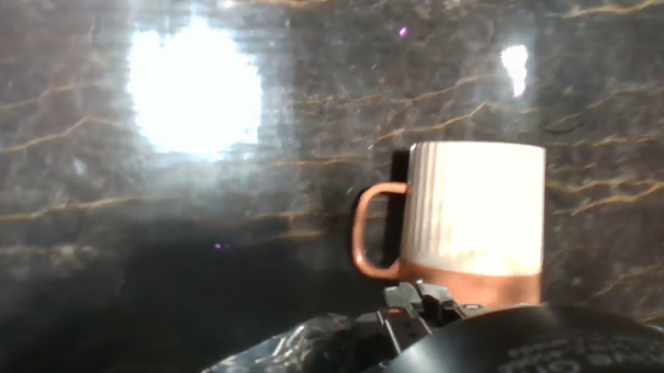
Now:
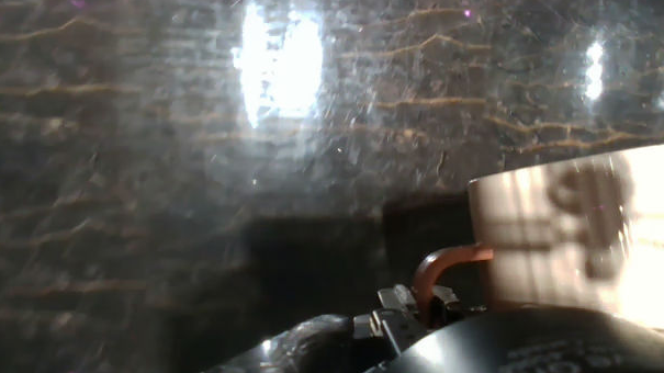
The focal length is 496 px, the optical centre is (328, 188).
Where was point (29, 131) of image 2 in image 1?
[34, 263]
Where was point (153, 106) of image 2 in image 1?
[187, 214]
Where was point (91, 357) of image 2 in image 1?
out of view
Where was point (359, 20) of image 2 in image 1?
[407, 93]
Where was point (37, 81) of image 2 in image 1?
[41, 201]
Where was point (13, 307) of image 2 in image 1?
out of view
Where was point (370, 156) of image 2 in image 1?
hidden
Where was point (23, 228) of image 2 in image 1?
out of view
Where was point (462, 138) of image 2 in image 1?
hidden
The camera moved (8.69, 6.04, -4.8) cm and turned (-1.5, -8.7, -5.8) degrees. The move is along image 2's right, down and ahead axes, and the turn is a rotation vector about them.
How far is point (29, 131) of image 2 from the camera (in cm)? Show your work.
Match in image 1: (34, 263)
Lens distortion: small
With the camera's turn undone = (34, 263) rotated by (1.5, 8.7, 5.8) degrees = (124, 221)
Parallax in x = 124 - 29 = 95 px
Pixels from centre = 124 - 328 = -204 px
Depth = (focal length · move right - pixels from centre · move ahead) / parallax = (496 · 8.69 - (-204) · (-4.8)) / 95 = (4310.24 - 979.2) / 95 = 3331.04 / 95 = 35.1 cm
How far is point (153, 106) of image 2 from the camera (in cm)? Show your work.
Match in image 1: (187, 214)
Lens distortion: small
With the camera's turn undone = (187, 214) rotated by (1.5, 8.7, 5.8) degrees = (264, 190)
Parallax in x = 264 - 153 = 111 px
Pixels from centre = 264 - 328 = -64 px
Depth = (focal length · move right - pixels from centre · move ahead) / parallax = (496 · 8.69 - (-64) · (-4.8)) / 111 = (4310.24 - 307.2) / 111 = 4003.04 / 111 = 36.1 cm
